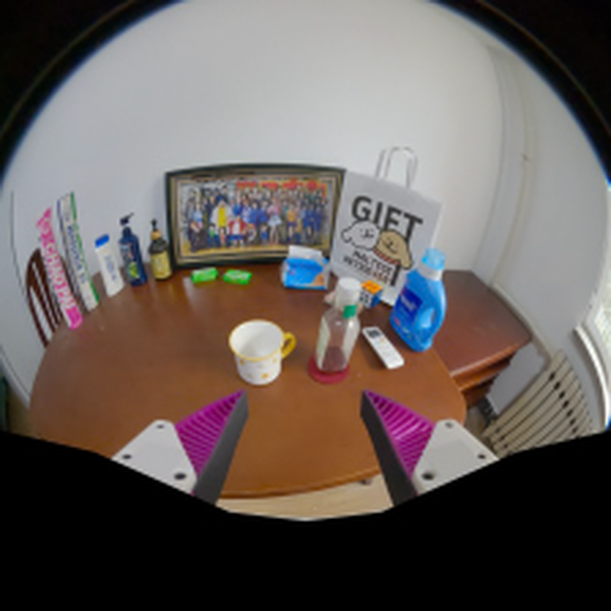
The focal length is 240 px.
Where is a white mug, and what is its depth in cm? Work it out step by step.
Pixel: (260, 347)
Edge pixels: (243, 375), (272, 322)
Size in the image = sqrt((272 - 243)^2 + (375 - 322)^2) = 60 px
Actual size: about 11.5 cm
Distance = focal length * actual size / size in the image = 240 * 11.5 / 60 = 46.0 cm
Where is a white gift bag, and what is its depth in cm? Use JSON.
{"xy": [383, 227], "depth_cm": 61.0}
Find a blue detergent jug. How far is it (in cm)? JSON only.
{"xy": [418, 312], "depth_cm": 51.9}
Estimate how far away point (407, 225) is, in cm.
55.4
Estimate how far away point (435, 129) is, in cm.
67.2
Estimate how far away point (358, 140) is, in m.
0.687
